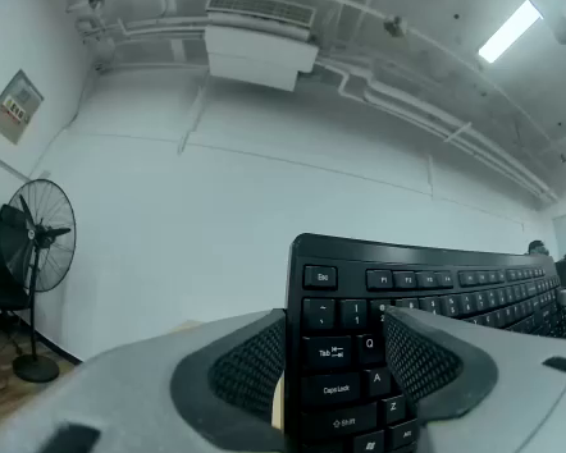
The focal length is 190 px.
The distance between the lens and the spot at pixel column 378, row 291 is 4.1 in.
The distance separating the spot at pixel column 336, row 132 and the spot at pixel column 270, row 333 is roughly 43.2 in.
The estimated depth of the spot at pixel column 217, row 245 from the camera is 38.1 in.
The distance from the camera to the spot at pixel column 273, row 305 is 36.6 in.
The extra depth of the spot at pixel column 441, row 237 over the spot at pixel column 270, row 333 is 31.2 in.
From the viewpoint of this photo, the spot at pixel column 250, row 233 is 37.9 in away.
